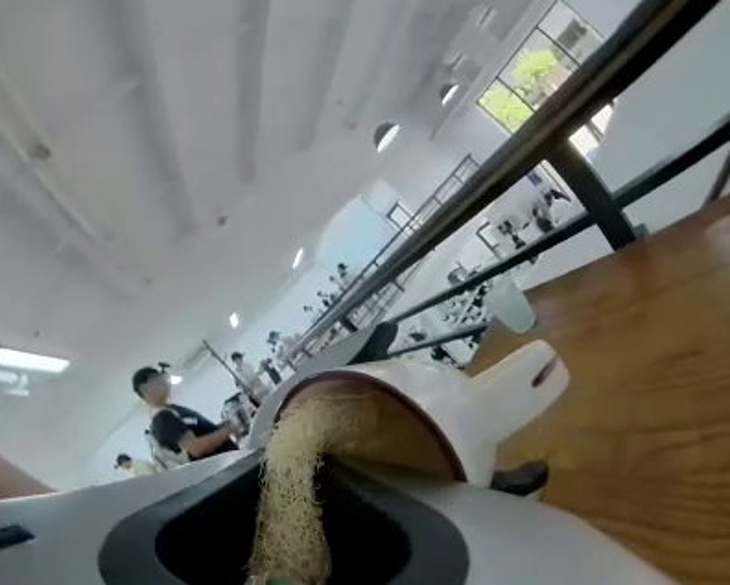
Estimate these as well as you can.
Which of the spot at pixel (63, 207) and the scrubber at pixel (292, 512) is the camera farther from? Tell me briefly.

The spot at pixel (63, 207), by depth.

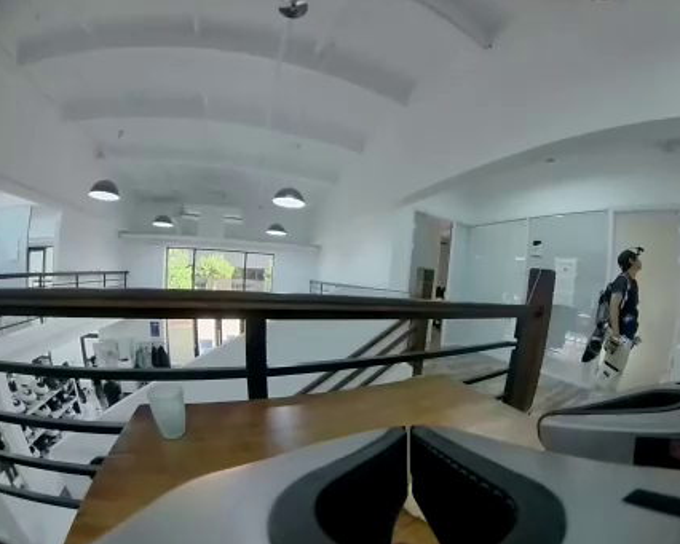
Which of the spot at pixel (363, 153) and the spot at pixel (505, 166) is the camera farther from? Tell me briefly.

The spot at pixel (363, 153), by depth.

